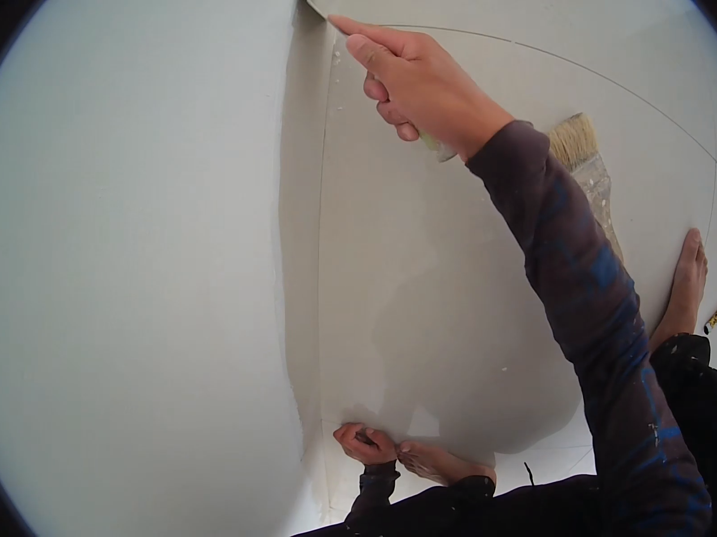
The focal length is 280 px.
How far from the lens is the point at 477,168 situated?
0.567 feet

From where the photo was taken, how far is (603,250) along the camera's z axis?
0.14 m

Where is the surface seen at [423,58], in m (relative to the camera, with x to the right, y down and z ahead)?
(0.039, -0.132, 0.131)

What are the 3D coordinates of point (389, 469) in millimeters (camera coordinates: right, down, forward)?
(53, 372, 410)

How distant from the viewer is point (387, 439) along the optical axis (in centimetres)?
41.4

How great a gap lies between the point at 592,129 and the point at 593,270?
0.16 m

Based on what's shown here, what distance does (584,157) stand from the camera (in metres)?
0.19

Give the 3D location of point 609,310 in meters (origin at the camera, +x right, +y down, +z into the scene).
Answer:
(0.188, 0.031, 0.141)

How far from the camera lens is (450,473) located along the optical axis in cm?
37.8

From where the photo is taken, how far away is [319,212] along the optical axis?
308 millimetres

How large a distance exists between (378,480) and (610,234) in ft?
1.69

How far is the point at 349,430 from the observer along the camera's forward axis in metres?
0.41

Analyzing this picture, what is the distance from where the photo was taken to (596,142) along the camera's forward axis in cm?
17.9

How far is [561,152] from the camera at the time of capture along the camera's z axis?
0.19m
